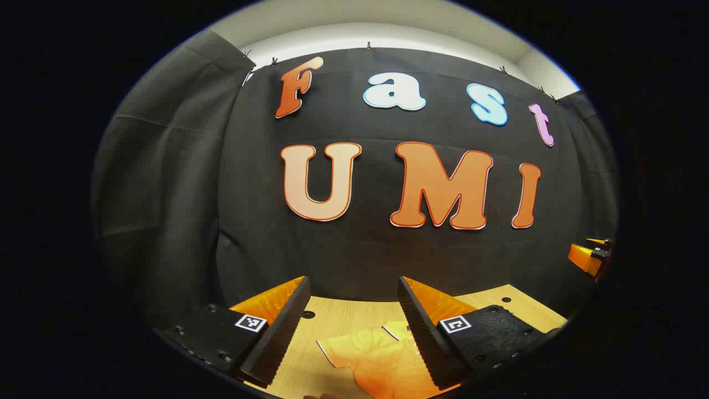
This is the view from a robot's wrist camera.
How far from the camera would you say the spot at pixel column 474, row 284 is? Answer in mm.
582
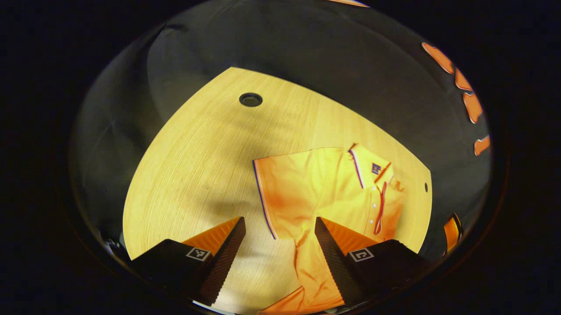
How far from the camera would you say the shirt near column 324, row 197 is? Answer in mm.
248
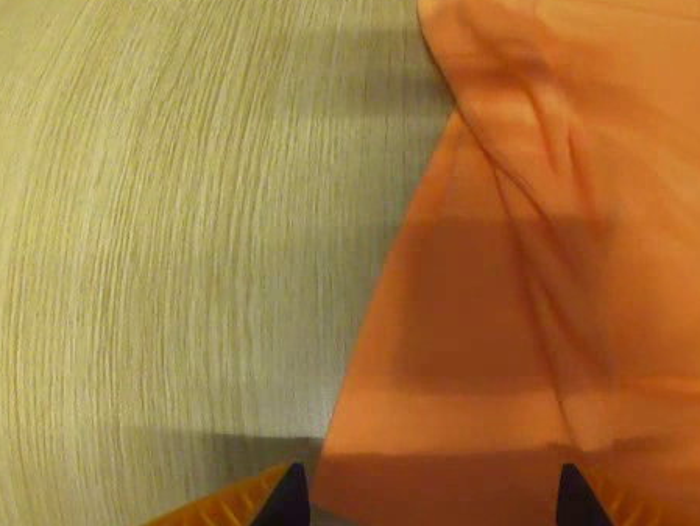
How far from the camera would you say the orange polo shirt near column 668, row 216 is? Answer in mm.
170
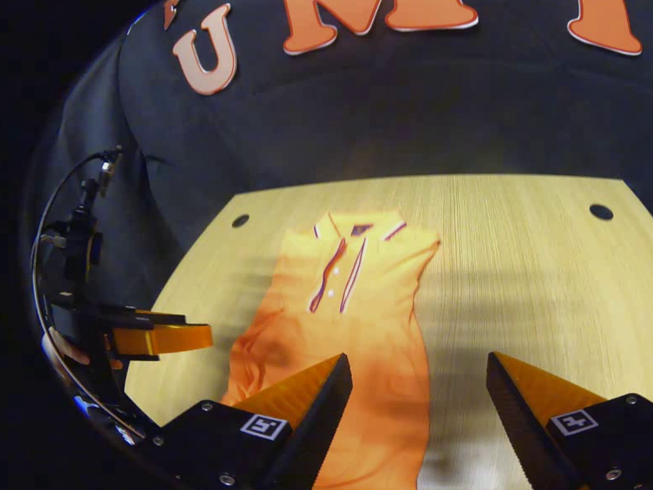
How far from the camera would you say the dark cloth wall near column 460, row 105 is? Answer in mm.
381
